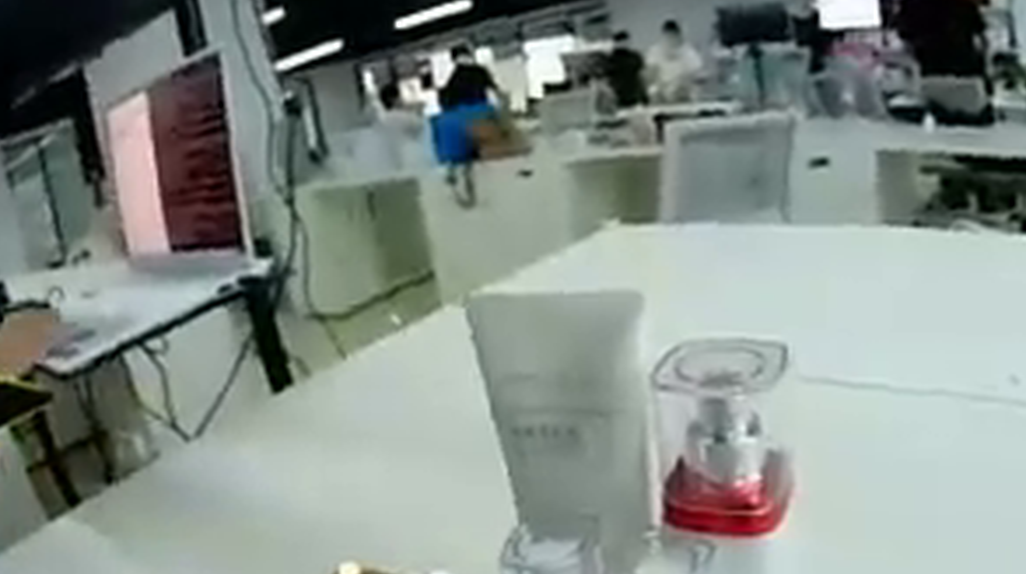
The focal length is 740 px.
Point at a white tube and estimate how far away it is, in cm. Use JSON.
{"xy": [562, 418], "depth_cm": 23.4}
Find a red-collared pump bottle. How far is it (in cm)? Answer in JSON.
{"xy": [726, 523], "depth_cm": 20.8}
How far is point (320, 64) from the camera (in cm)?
504.2
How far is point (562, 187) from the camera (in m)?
2.714
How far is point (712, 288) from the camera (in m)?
0.846
